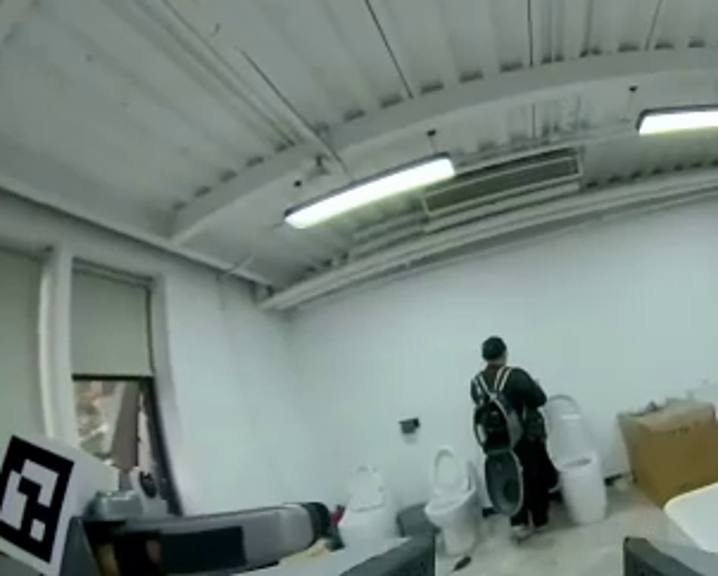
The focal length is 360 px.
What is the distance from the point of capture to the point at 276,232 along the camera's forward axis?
10.895ft

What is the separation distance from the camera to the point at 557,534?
1838 mm

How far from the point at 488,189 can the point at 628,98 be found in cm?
123.2

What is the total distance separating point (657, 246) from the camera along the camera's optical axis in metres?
2.622

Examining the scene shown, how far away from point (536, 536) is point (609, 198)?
282.8cm

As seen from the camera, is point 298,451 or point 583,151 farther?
point 298,451

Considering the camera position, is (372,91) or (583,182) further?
(583,182)

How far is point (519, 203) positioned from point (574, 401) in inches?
68.18

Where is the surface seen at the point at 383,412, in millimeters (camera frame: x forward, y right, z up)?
(3469, 195, -1204)

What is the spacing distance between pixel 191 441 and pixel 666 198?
175.88 inches

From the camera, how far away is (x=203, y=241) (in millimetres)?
3180

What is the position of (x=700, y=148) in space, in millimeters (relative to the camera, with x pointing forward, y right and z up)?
(2351, 2948, 1555)

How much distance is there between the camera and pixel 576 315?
2.825 meters

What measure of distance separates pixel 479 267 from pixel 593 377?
1513 millimetres

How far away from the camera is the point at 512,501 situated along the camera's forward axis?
1.901m

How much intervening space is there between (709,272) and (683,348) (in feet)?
2.739

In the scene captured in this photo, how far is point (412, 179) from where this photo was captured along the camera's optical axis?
2.363 m

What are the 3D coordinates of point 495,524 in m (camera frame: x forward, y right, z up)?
(2.427, 0.995, -1.960)

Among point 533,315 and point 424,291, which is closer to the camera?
point 533,315

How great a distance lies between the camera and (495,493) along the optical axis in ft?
6.537

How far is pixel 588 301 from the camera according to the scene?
2.807 metres

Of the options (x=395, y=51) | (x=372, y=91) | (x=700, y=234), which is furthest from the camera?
(x=700, y=234)

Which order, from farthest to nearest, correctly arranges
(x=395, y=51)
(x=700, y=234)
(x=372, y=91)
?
(x=700, y=234) > (x=372, y=91) > (x=395, y=51)
